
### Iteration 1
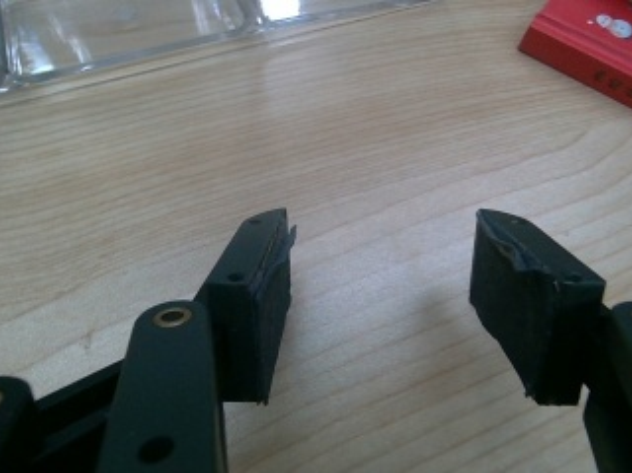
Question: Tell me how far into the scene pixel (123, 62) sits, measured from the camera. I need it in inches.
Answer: About 6 inches.

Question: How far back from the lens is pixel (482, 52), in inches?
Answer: About 6 inches.

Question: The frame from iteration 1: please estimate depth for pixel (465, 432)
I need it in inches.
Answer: About 4 inches.


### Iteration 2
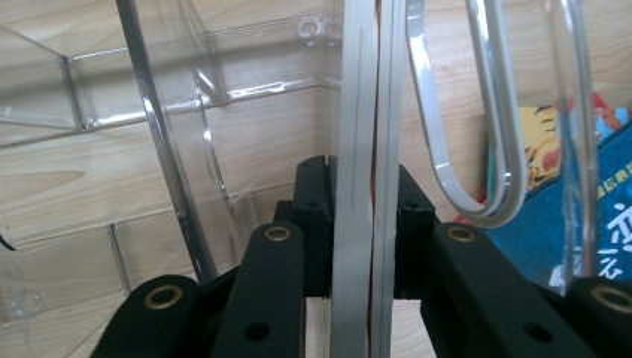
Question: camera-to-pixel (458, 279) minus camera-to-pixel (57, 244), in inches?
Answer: About -5 inches.

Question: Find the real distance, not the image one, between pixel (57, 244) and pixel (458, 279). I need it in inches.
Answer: About 9 inches.

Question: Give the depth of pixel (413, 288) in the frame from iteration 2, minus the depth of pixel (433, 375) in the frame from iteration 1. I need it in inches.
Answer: -1 inch.

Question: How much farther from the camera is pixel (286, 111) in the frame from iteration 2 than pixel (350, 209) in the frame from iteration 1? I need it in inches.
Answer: 3 inches.


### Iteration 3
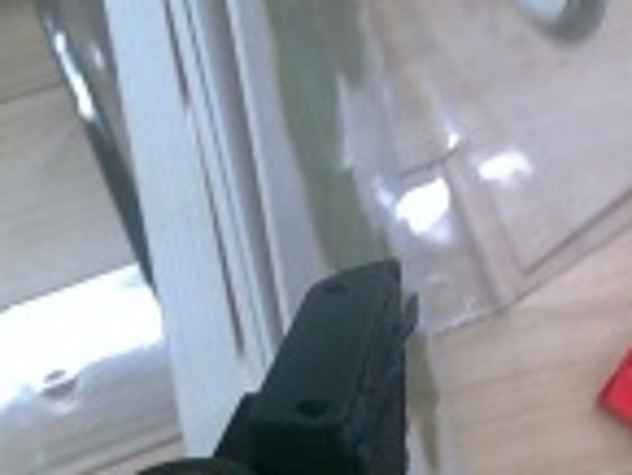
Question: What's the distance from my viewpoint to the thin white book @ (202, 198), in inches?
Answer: About 5 inches.

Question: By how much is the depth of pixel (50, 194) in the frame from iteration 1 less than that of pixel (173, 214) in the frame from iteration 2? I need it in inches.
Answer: 3 inches.


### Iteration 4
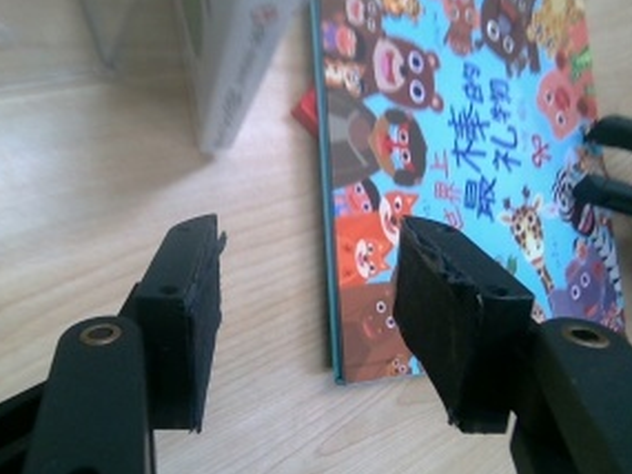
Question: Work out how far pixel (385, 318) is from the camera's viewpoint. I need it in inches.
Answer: About 10 inches.

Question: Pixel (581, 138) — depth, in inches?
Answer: About 15 inches.

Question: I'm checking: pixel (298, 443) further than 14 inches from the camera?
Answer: No.


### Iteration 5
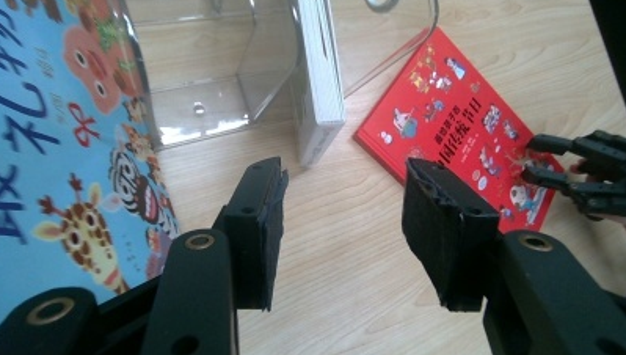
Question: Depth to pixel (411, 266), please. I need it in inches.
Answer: About 13 inches.


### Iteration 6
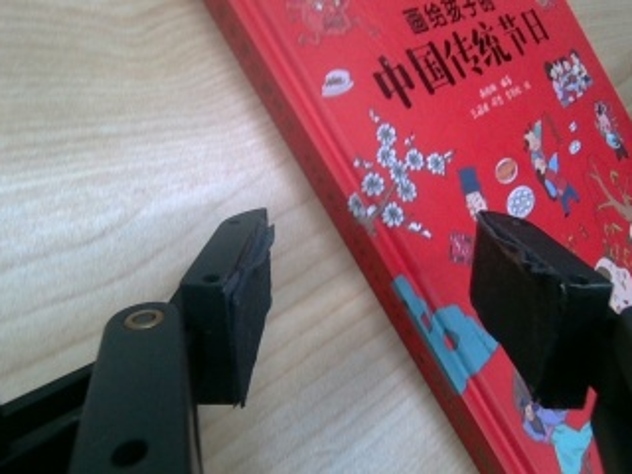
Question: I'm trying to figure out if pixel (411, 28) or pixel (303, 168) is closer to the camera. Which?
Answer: Pixel (303, 168).

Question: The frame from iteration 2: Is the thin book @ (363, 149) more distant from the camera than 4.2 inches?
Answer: No.

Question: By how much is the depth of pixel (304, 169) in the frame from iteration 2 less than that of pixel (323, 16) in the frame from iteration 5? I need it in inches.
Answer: 3 inches.

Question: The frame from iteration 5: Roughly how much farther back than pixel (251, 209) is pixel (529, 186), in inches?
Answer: About 13 inches.

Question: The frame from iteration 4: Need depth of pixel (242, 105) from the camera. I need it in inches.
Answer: About 7 inches.

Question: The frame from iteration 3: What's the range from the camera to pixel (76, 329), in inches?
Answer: About 10 inches.

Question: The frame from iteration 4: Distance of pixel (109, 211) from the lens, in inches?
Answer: About 8 inches.

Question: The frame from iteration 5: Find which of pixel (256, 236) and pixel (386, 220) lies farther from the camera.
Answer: Pixel (386, 220).

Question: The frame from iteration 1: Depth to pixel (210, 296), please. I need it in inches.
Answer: About 3 inches.

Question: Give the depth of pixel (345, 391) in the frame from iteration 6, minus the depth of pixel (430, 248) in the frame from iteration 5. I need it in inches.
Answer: 1 inch.

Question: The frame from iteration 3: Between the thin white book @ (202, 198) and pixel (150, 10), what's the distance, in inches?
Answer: About 1 inch.

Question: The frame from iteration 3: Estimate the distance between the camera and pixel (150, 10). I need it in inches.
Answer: About 5 inches.

